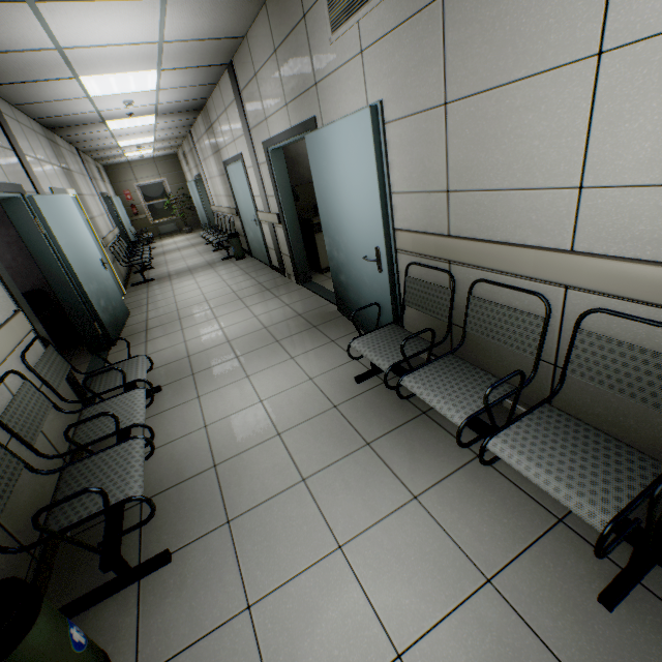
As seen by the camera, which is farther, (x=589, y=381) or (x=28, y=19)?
(x=28, y=19)

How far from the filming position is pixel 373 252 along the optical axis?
2.85m

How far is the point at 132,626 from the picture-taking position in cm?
159

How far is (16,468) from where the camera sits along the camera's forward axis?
5.92 feet

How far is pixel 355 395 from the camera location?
9.21 ft

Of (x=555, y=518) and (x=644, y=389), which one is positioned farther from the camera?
(x=555, y=518)

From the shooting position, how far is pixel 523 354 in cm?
192

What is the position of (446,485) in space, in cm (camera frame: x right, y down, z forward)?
(67, 90, 193)

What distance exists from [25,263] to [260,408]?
4235 mm

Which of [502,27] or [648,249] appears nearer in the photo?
[648,249]

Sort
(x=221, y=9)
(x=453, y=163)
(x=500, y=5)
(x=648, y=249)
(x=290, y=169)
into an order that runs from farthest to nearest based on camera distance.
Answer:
(x=290, y=169) → (x=221, y=9) → (x=453, y=163) → (x=500, y=5) → (x=648, y=249)

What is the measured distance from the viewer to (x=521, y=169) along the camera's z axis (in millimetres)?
1704

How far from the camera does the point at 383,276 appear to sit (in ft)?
9.31

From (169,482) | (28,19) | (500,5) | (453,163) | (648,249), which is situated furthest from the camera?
(28,19)

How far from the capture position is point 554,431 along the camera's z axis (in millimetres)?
1567

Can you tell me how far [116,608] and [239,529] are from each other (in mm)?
657

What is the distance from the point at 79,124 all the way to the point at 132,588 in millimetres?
8194

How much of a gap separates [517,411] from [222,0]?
14.6ft

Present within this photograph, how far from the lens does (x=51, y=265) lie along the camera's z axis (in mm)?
4047

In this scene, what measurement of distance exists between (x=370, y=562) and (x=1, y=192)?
4.58m

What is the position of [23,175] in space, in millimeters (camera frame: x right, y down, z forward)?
(-3802, -1924, 4090)

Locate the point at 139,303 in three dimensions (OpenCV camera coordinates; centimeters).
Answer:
(-378, -54, 652)

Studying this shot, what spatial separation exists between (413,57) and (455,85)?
0.41 m
